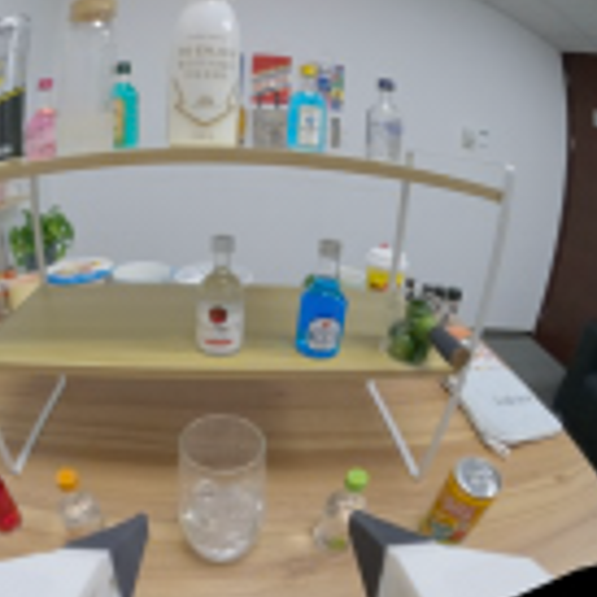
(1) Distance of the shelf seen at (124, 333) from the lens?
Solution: Roughly 0.33 metres.
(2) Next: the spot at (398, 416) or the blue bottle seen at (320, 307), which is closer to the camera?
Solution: The nearer one is the blue bottle seen at (320, 307).
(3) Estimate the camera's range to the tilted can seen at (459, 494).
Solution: 0.28 metres or so.
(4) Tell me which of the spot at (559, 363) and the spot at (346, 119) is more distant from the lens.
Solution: Probably the spot at (559, 363).
